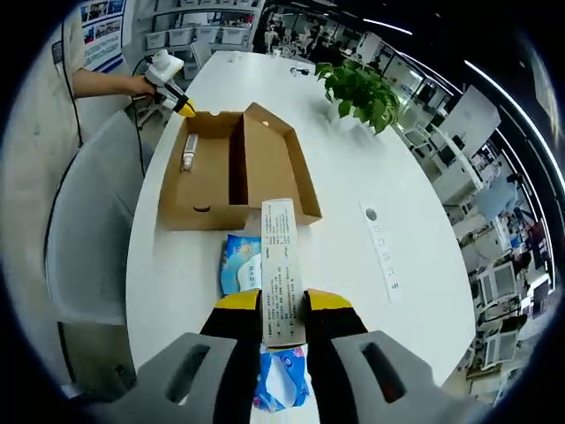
Which one is more distant from the lens: the white carton at (283, 293) or the blue soft pack at (240, 274)?

The blue soft pack.

